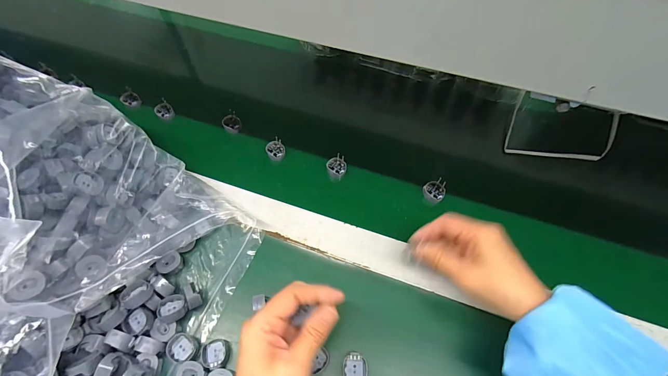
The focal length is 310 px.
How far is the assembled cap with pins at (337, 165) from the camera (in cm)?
45.9
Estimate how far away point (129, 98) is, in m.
0.508
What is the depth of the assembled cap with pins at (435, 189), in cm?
43.1
